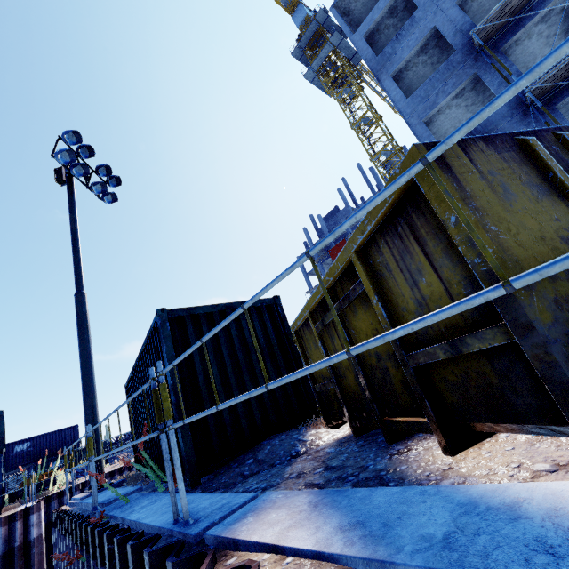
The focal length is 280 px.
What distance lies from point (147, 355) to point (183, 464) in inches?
96.9

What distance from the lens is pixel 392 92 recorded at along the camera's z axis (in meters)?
17.2

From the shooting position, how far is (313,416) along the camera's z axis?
15.9 feet

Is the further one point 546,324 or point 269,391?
point 269,391

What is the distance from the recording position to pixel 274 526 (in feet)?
5.74

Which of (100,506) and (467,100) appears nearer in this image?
(100,506)

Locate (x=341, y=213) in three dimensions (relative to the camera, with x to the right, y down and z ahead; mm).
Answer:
(10777, -13284, 53469)

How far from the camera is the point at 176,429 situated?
429 centimetres

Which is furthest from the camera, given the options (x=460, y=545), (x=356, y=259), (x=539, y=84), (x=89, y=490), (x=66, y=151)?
(x=539, y=84)

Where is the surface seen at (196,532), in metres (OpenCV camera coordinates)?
(-0.66, 1.85, 2.12)

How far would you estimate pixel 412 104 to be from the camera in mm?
16328

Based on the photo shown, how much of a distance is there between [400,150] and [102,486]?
34684mm

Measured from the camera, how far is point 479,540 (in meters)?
1.03

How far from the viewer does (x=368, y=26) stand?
18328mm

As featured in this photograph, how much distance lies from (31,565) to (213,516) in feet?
54.2

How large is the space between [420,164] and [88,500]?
8.42 meters

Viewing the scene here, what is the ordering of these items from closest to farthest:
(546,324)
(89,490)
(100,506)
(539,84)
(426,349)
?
(546,324) → (426,349) → (100,506) → (89,490) → (539,84)

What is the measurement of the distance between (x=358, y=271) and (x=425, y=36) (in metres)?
20.5

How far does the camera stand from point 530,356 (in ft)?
4.03

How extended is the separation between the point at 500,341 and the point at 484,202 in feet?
2.29

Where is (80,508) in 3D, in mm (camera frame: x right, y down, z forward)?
(-4345, 4781, 6059)

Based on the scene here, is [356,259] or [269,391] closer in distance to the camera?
[356,259]

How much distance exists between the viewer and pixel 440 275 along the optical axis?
167cm
